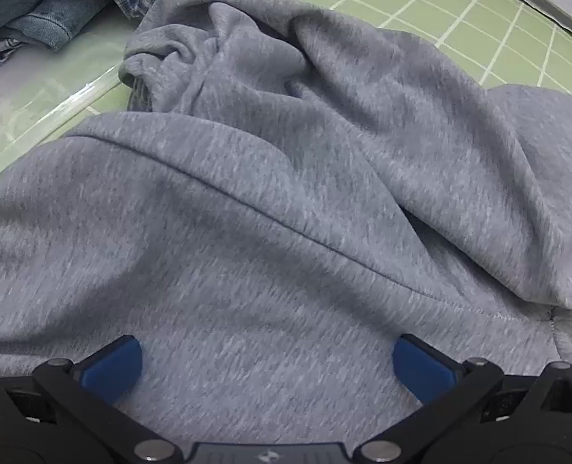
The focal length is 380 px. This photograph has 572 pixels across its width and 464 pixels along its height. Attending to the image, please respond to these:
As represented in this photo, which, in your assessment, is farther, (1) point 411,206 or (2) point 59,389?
(1) point 411,206

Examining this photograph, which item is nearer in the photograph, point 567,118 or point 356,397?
point 356,397

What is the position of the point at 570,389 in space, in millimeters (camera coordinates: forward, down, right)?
(69, 38, 71)

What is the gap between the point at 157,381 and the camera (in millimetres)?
127

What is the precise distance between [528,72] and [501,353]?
213 mm

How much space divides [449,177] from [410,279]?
0.048m

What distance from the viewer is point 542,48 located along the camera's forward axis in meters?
0.242

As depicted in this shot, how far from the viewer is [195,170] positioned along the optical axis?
0.113 m

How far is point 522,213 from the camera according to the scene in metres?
0.135

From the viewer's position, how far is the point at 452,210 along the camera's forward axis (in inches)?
5.51

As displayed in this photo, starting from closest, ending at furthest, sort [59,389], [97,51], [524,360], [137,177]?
1. [59,389]
2. [137,177]
3. [524,360]
4. [97,51]

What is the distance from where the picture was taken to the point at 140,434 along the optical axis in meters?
0.061

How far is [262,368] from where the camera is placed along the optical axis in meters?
0.132

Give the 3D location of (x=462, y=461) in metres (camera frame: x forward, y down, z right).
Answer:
(0.052, 0.038, 0.031)

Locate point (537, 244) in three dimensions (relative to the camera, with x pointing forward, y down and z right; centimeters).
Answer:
(13.1, 0.4, 10.2)

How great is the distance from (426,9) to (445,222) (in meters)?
0.205

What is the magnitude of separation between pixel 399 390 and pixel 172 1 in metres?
0.216

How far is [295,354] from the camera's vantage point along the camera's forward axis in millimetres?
134

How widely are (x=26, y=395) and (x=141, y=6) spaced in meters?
0.234

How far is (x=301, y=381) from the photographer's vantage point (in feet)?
0.433

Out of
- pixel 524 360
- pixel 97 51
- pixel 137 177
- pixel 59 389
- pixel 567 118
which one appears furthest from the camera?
pixel 97 51

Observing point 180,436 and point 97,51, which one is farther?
point 97,51

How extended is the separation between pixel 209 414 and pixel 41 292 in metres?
0.074
